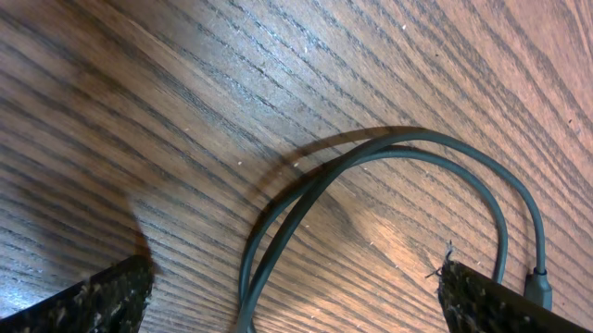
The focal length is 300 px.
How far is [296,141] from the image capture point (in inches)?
3.93

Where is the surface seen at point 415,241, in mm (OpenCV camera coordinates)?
(56, 35, 141)

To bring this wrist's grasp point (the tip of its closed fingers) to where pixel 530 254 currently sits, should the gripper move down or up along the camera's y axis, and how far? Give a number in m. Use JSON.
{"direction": "down", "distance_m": 0.022}

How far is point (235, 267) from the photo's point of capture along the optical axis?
0.109m

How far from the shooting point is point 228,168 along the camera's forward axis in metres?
0.095

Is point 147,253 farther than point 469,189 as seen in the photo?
No

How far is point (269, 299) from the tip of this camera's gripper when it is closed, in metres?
0.033

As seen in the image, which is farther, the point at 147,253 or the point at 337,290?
the point at 337,290

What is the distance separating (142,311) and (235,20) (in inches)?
3.58

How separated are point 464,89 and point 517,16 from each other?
34 mm

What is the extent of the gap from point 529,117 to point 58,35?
7.08 inches

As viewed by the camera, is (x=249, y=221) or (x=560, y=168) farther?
(x=560, y=168)

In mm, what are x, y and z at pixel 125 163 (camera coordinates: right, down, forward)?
(-48, -1, 83)

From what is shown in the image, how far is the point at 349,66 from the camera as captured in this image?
9.8 cm

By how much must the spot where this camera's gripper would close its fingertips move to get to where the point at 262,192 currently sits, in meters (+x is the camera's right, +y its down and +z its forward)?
(-0.011, -0.025, 0.007)

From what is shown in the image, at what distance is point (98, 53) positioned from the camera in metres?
0.072

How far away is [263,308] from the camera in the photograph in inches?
4.75

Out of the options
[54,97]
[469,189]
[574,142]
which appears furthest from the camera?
[574,142]

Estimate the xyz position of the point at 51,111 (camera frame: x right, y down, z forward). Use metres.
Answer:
(-0.060, -0.014, 0.073)

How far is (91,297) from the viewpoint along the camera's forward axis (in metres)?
0.069

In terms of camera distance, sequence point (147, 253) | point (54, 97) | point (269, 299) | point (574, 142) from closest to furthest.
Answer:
point (54, 97)
point (147, 253)
point (269, 299)
point (574, 142)

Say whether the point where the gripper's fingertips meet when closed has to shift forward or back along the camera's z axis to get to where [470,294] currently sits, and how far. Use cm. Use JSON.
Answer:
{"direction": "back", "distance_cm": 1.7}

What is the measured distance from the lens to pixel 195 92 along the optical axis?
0.083 meters

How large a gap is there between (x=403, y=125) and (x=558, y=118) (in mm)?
98

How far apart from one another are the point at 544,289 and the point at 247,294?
202mm

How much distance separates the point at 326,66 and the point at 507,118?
9.6cm

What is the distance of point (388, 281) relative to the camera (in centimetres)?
14.5
